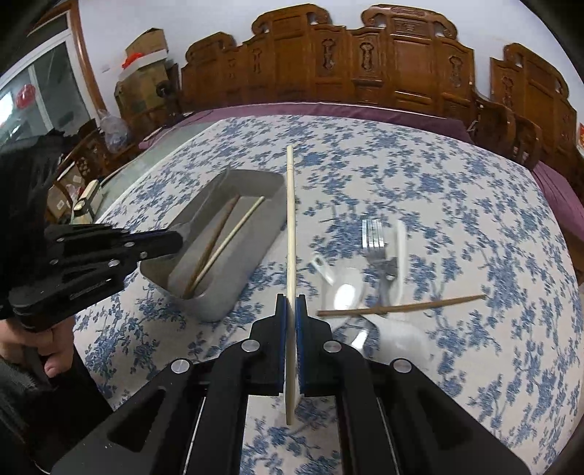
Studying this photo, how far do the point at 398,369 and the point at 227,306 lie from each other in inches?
7.78

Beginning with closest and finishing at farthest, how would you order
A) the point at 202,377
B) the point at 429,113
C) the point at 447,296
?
the point at 202,377, the point at 447,296, the point at 429,113

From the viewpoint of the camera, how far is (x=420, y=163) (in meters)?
0.37

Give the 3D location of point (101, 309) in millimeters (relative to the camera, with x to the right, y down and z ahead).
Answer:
(-307, 101, 258)

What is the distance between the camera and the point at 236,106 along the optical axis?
4.285 feet

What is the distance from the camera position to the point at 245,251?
0.24 m

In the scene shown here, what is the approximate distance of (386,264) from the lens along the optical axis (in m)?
0.24

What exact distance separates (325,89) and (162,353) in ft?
4.43

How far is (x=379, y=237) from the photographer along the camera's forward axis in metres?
0.27

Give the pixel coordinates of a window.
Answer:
[33, 92]

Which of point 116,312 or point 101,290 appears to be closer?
point 101,290

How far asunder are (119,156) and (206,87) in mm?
884

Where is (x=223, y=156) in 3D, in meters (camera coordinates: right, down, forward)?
(-0.160, -0.215, 0.492)

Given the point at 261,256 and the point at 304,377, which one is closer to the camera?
the point at 304,377

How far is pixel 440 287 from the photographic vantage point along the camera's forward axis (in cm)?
21.2

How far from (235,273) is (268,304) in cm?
4.9

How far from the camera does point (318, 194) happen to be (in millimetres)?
342

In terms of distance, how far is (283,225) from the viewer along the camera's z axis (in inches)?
12.24
